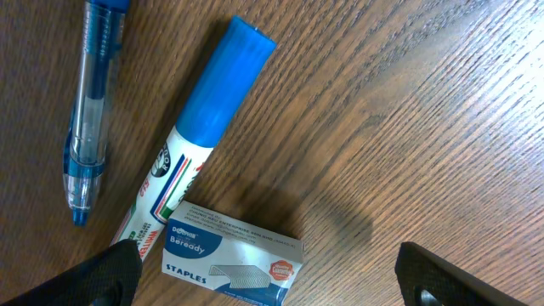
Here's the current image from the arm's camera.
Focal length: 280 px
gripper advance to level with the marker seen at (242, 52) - 0.008 m
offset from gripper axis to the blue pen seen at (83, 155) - Left by 0.069 m, then up by 0.028 m
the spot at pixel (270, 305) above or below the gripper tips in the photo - Below
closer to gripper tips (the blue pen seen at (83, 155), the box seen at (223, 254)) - The box
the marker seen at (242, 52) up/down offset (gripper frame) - Up by 0.065 m
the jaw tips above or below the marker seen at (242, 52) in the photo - Below
